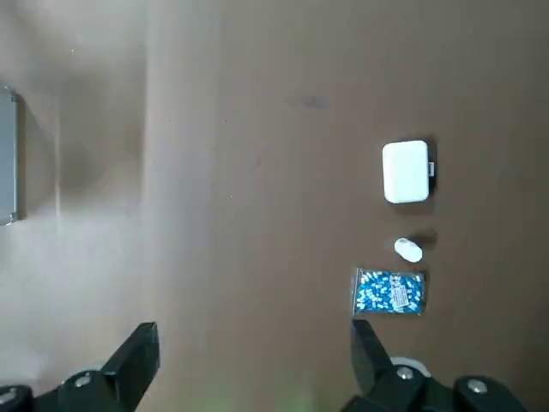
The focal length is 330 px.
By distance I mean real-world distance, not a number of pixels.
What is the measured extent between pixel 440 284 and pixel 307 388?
13.57 inches

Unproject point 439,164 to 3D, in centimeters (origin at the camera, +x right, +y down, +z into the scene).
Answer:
(30.7, -8.1, 62.0)

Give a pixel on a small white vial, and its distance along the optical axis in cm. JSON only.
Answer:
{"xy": [409, 250], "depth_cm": 59.6}

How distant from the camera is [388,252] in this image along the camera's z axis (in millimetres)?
644

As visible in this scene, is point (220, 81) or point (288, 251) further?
point (288, 251)

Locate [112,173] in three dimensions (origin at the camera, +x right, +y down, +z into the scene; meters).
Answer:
(-0.307, -0.064, 0.624)

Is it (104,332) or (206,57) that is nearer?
(206,57)

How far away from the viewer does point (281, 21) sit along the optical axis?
0.584 metres

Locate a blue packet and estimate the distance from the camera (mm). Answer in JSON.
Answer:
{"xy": [389, 292], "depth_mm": 647}

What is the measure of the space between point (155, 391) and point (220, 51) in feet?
2.257

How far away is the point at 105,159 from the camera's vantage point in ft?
2.033

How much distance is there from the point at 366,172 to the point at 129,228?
1.529ft

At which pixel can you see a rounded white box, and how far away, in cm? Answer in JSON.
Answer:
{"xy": [406, 172], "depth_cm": 59.0}

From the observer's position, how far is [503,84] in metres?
0.599

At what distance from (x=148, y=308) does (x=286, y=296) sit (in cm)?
27.6

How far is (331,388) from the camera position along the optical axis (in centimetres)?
68.7

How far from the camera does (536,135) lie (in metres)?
0.611

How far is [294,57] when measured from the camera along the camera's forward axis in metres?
0.593

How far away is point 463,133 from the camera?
0.611m
